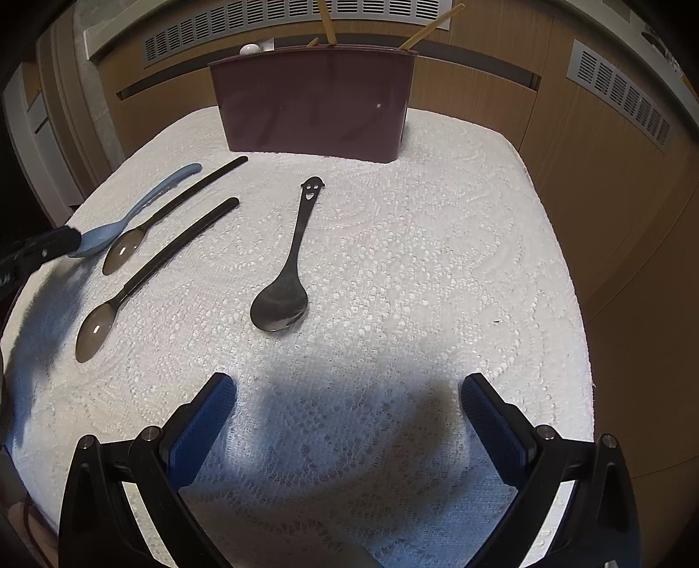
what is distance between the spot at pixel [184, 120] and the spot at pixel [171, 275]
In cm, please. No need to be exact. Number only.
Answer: 39
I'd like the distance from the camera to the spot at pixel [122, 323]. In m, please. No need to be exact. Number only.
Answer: 0.12
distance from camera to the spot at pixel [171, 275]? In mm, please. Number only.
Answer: 136
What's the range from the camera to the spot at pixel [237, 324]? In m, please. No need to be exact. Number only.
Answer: 0.12
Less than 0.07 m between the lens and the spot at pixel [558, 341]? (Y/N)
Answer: N
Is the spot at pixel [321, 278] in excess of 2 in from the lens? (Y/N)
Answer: Y
